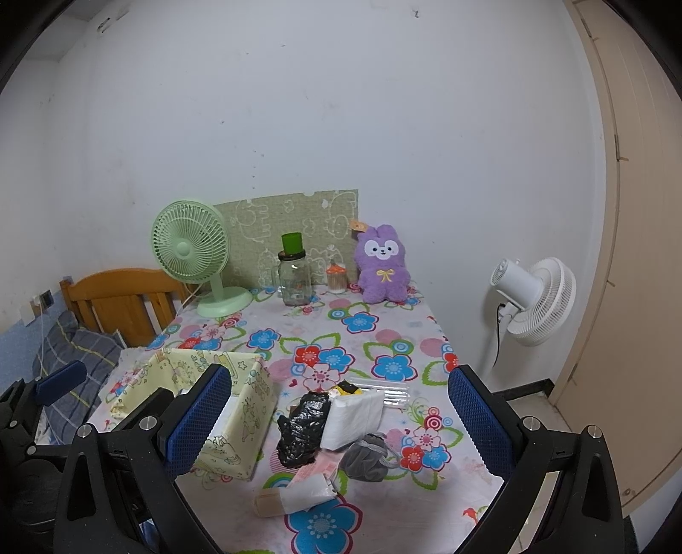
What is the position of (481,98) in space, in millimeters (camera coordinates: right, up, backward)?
(444, 604, -559)

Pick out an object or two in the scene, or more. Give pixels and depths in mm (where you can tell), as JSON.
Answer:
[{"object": "crumpled black plastic bag", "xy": [303, 431], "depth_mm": 279}, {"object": "clear straw pack", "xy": [389, 392]}, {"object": "white floor fan", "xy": [533, 298], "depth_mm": 613}, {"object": "pink packet", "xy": [318, 467], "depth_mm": 272}, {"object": "purple plush bunny", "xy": [384, 266], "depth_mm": 667}, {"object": "grey drawstring pouch", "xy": [367, 456], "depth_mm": 264}]

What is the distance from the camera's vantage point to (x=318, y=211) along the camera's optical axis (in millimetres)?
736

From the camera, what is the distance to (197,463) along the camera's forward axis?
0.247m

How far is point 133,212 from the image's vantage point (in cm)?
70.9

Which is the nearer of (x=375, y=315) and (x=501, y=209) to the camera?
(x=375, y=315)

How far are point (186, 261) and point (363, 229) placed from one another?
48.0 centimetres

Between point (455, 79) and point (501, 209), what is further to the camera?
point (501, 209)

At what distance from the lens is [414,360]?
18.15 inches

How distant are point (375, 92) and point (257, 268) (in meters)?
0.650

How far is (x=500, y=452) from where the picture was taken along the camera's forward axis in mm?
59

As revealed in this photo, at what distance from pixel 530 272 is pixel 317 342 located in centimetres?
69.0

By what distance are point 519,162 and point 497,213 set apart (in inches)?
8.10

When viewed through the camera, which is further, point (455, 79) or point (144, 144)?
point (144, 144)

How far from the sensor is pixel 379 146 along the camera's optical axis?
0.653 meters

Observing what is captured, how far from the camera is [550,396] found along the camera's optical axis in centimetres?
99.7

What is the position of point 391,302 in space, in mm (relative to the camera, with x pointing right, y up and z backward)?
(137, -27, -677)

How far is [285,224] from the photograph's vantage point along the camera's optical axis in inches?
29.62
